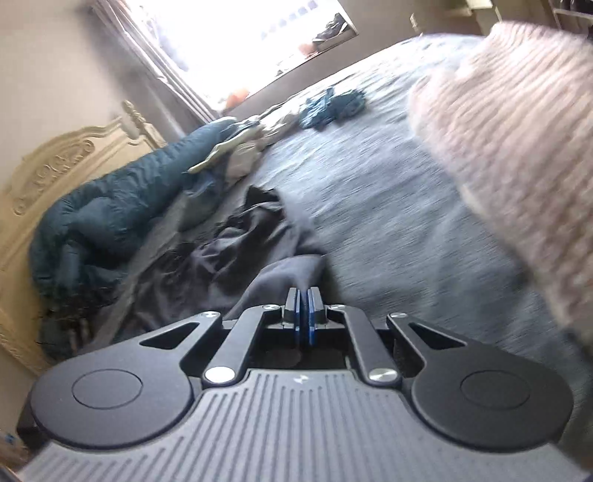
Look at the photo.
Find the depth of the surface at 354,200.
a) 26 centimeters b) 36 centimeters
b
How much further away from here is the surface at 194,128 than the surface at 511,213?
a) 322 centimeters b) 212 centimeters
b
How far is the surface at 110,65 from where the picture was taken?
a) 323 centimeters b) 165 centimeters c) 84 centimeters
b
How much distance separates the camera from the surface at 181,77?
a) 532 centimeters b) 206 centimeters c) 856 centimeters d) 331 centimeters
b
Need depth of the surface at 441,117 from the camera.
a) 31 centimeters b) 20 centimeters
b
